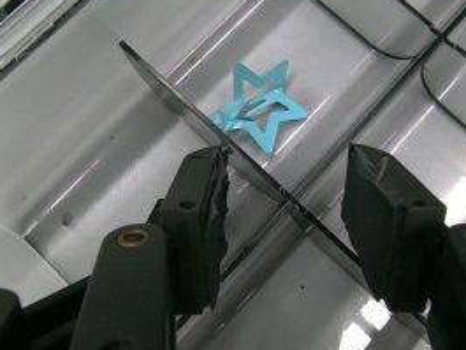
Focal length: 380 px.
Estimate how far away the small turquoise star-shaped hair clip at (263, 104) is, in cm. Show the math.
Physical size: about 2.6 cm
Endpoints: (248, 133), (286, 62)
Apparent size = sqrt((286 - 248)^2 + (133 - 62)^2) = 81 px
Distance = focal length * physical size / apparent size = 380 * 2.6 / 81 = 12.2 cm
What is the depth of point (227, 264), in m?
0.11
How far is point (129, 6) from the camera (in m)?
0.12
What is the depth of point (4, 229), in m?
0.11
